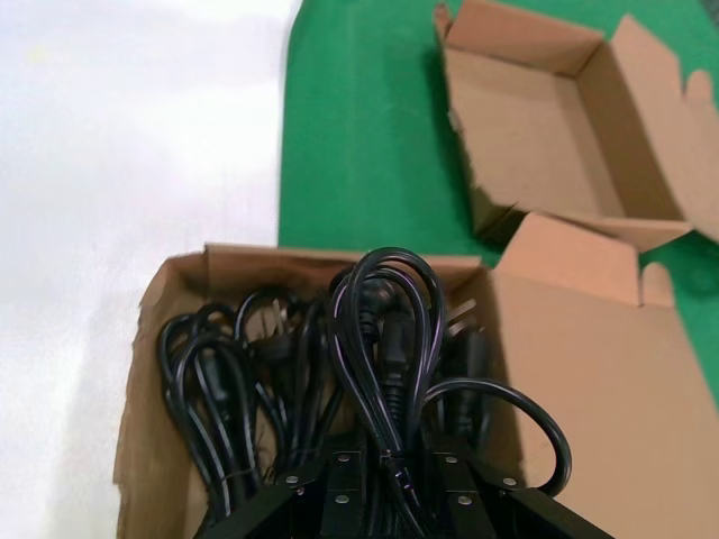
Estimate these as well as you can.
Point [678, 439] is 1.5 cm above the table.
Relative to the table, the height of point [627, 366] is 2.3 cm.
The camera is 28.9 cm above the table.
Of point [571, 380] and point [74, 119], point [571, 380] is higher.
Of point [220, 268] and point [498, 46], point [220, 268] is higher.
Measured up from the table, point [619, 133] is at 2.4 cm.
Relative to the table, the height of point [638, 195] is 2.0 cm.
